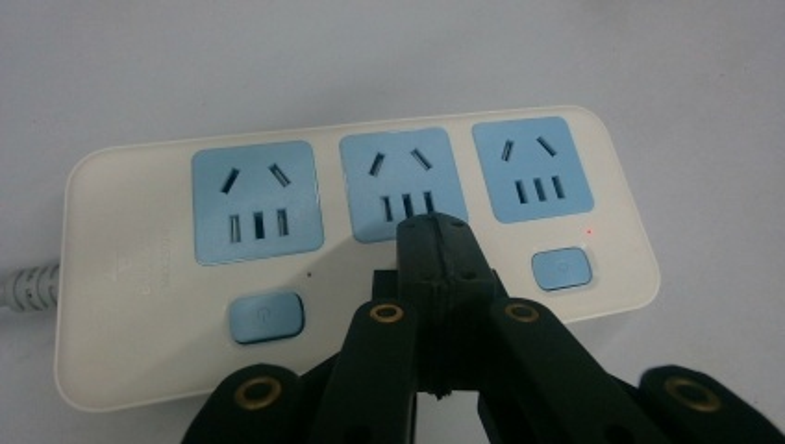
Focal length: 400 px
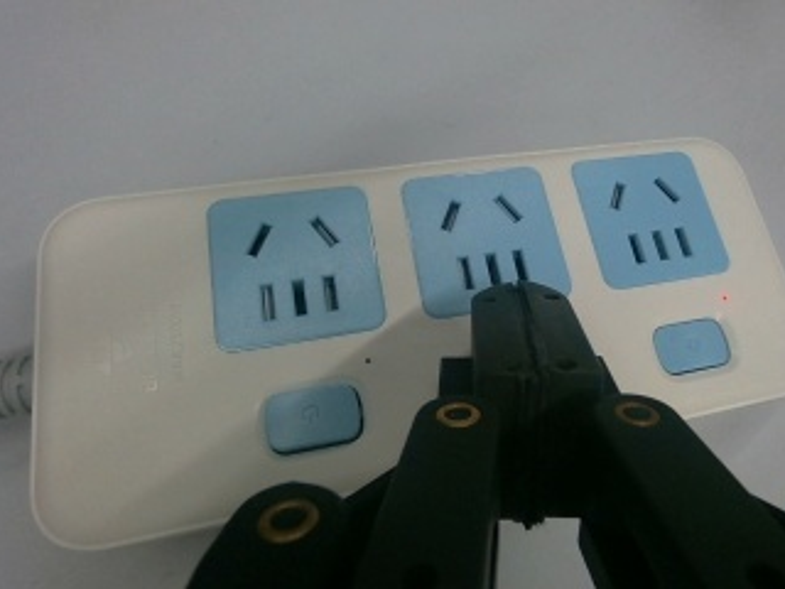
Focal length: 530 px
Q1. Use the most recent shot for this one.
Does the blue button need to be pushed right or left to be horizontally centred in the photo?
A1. left

